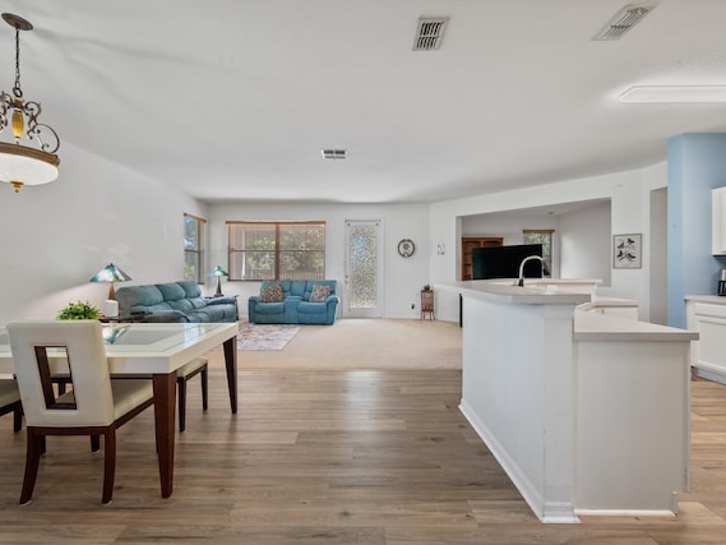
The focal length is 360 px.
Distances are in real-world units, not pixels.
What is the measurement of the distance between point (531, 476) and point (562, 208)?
6.39m

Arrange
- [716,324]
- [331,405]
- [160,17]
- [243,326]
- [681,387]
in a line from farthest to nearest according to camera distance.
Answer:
[243,326], [716,324], [331,405], [160,17], [681,387]

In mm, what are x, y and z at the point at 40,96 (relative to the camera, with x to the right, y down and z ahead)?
(-2664, -1450, 2874)

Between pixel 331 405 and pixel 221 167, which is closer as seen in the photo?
pixel 331 405

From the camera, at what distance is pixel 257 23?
6.73ft

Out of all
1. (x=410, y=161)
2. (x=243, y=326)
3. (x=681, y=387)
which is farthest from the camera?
(x=243, y=326)

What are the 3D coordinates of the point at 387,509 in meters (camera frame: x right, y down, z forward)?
(0.11, 1.13, 1.71)

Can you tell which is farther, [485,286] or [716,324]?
[716,324]

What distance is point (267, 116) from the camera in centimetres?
332

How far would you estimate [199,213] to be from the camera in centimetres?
750

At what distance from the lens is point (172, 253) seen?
21.1ft

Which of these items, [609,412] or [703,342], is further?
[703,342]

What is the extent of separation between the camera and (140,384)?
6.81 ft

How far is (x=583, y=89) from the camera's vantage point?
114 inches

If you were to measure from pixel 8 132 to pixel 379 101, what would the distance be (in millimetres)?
3512

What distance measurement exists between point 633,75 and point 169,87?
3516mm

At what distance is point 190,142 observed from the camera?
13.1ft

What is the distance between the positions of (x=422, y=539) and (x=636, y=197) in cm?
578

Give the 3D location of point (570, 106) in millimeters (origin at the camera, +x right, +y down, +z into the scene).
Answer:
(1809, -1448, 3181)

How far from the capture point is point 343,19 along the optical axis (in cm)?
203

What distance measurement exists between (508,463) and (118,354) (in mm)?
2150

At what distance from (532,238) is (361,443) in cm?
758

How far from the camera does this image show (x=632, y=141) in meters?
4.11
